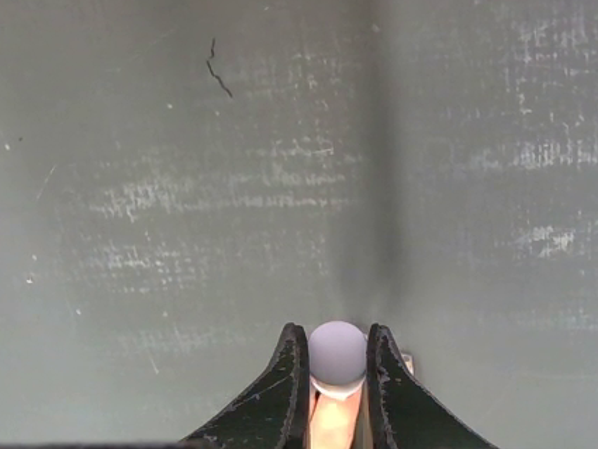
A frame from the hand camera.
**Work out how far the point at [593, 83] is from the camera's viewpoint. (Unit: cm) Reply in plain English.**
It's roughly 14.6 cm from the lens.

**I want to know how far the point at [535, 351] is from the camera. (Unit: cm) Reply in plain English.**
About 17.4 cm from the camera.

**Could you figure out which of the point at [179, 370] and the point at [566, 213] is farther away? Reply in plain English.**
The point at [179, 370] is the farther one.

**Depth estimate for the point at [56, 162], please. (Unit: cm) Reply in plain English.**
Looks like 18.8 cm.

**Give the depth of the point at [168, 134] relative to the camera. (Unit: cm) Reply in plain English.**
Around 17.7 cm.

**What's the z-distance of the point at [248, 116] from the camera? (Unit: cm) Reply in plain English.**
About 16.9 cm.

